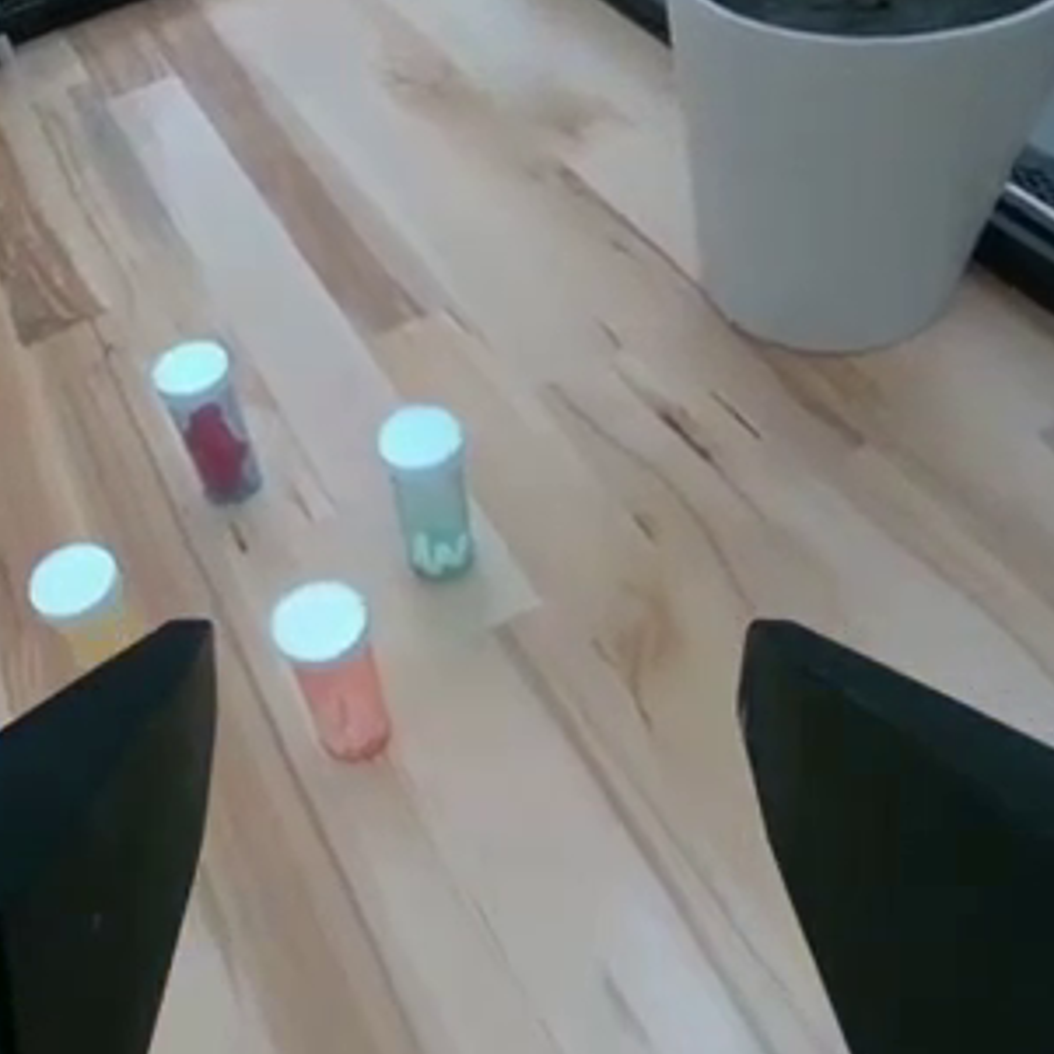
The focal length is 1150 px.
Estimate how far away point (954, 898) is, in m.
0.073
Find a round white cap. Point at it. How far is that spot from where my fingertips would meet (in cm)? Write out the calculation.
Where the fingertips would meet: pixel (473, 661), depth ≈ 10.9 cm
Round white cap: pixel (78, 576), depth ≈ 33.9 cm
Ahead = object depth - fingertip depth = 33.9 - 10.9 = 23.0 cm
Right of the fingertips ≈ -9.4 cm
Down from the fingertips ≈ 1.4 cm
Straight-line distance = √(ahead² + right² + down²) = √(23.0² + (-9.4)² + 1.4²) = 24.9 cm
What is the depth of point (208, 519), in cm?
42.9
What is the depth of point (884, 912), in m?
0.081
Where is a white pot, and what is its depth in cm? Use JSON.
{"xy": [856, 131], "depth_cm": 34.6}
